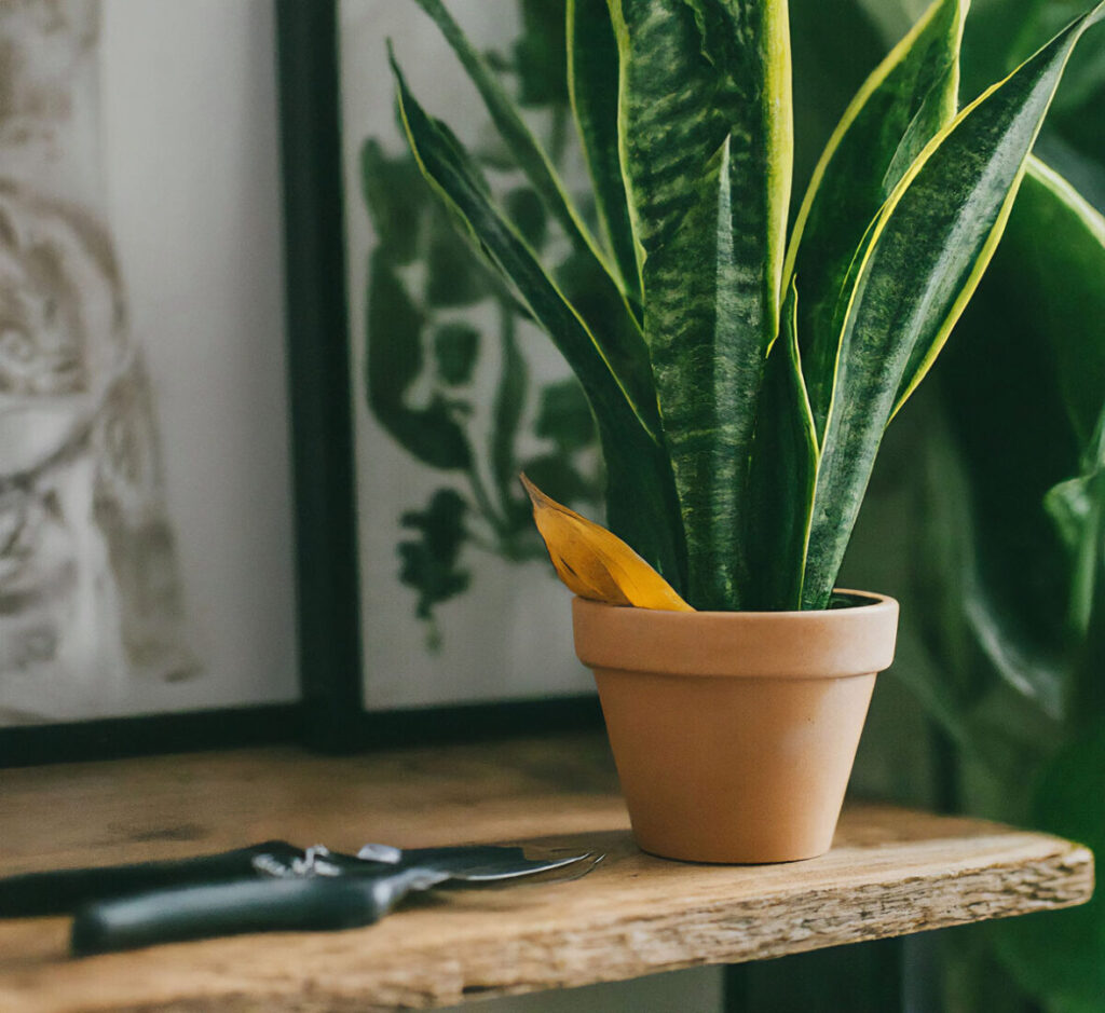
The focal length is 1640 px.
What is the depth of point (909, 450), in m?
0.834
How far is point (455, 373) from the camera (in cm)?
89.4
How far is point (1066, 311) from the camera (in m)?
0.761
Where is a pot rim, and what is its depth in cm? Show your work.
Pixel: (738, 641)
Edges: (574, 639), (895, 637)
Size in pixels = sqrt((895 - 574)^2 + (639 - 637)^2) = 321 px
True size ≈ 12.4 cm
Distance = focal length * true size / size in pixels = 1640 * 12.4 / 321 = 63.4 cm
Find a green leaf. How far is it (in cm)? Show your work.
Pixel: (573, 339)
Edges: (393, 60), (680, 578)
Size in pixels = sqrt((680 - 393)^2 + (578 - 60)^2) = 592 px
True size ≈ 25.2 cm
Distance = focal length * true size / size in pixels = 1640 * 25.2 / 592 = 69.8 cm
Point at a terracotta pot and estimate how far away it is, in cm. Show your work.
Pixel: (736, 722)
Edges: (610, 735), (867, 706)
Size in pixels = sqrt((867 - 610)^2 + (735 - 706)^2) = 259 px
True size ≈ 10.1 cm
Distance = focal length * true size / size in pixels = 1640 * 10.1 / 259 = 64.0 cm
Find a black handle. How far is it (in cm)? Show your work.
Pixel: (243, 909)
Edges: (74, 929), (442, 876)
Size in pixels = sqrt((442 - 74)^2 + (929 - 876)^2) = 372 px
True size ≈ 13.1 cm
Distance = focal length * true size / size in pixels = 1640 * 13.1 / 372 = 57.8 cm
